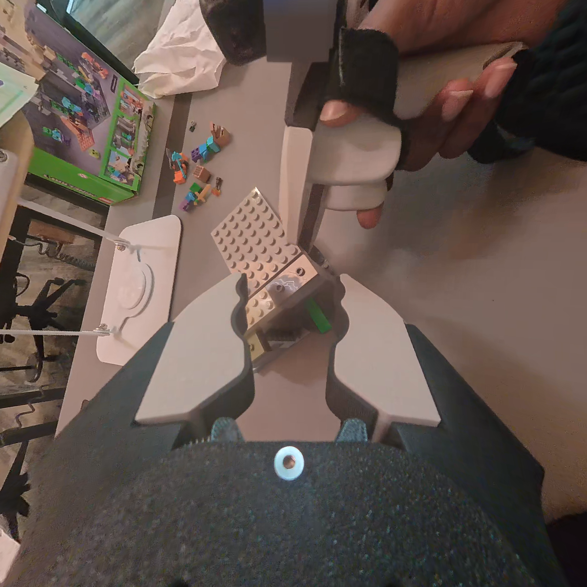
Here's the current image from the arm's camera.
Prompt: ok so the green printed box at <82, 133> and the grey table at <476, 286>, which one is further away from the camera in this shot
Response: The green printed box is further away.

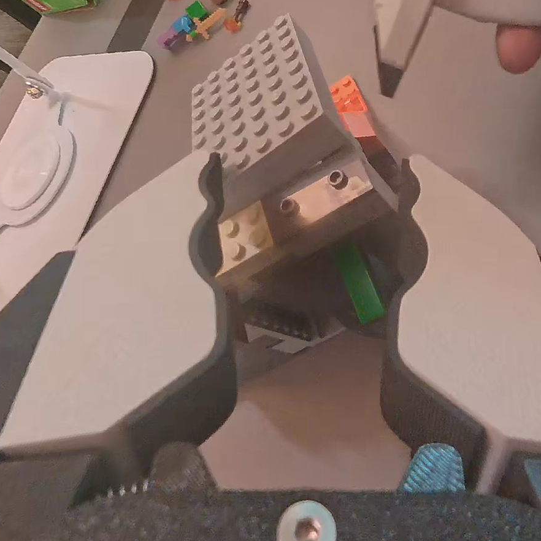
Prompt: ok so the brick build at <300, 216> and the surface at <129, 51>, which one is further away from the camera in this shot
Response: The surface at <129, 51> is further away.

